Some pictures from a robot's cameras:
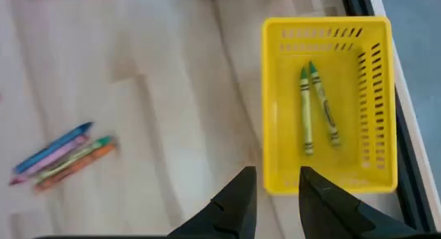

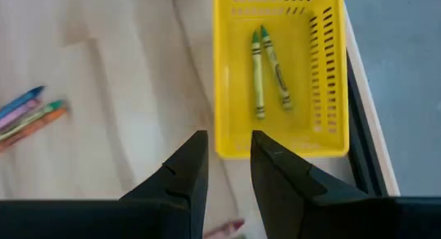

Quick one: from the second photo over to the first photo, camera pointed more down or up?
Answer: Up.
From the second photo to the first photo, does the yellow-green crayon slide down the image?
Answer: Yes.
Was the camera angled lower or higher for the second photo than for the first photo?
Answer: Lower.
